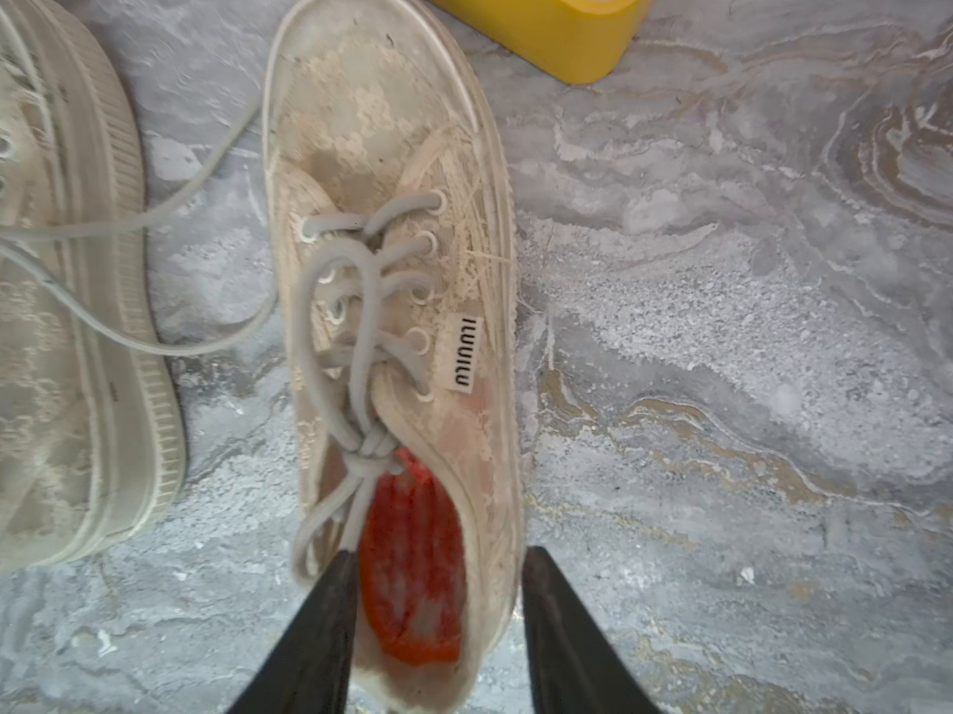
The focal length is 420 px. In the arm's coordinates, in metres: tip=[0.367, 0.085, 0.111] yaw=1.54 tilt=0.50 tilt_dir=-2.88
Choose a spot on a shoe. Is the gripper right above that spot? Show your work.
Shoe: pixel (386, 175)
Spot straight below the gripper: (459, 526)
Gap right in the image ≈ -0.031 m
Gap up in the image ≈ 0.106 m
Image right, in the arm's axes = (cos(yaw), sin(yaw)) = (cos(1.54), sin(1.54)) = (0.031, 1.000)
Image up, in the arm's axes = (-sin(yaw), cos(yaw)) = (-1.000, 0.031)
Move = gap right * image right + gap up * image up = -0.031 * (0.031, 1.000) + 0.106 * (-1.000, 0.031) = (-0.107, -0.028) m
Goal = tip + move = (0.367, 0.085) + (-0.107, -0.028) = (0.260, 0.057) m
Length of the move = sqrt((-0.107)^2 + (-0.028)^2) = 0.111 m
Lined up (within 0.02 m)? 0.111 >= 0.02, so no
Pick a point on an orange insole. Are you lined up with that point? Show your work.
Orange insole: pixel (427, 624)
Spot straight below the gripper: (459, 526)
Gap right in the image ≈ -0.009 m
Gap up in the image ≈ -0.027 m
Image right, in the arm's axes = (cos(yaw), sin(yaw)) = (cos(1.54), sin(1.54)) = (0.031, 1.000)
Image up, in the arm's axes = (-sin(yaw), cos(yaw)) = (-1.000, 0.031)
Move = gap right * image right + gap up * image up = -0.009 * (0.031, 1.000) + (-0.027) * (-1.000, 0.031) = (0.027, -0.010) m
Goal = tip + move = (0.367, 0.085) + (0.027, -0.010) = (0.394, 0.075) m
Length of the move = sqrt(0.027^2 + (-0.010)^2) = 0.029 m
Lined up (within 0.02 m)? 0.029 >= 0.02, so no
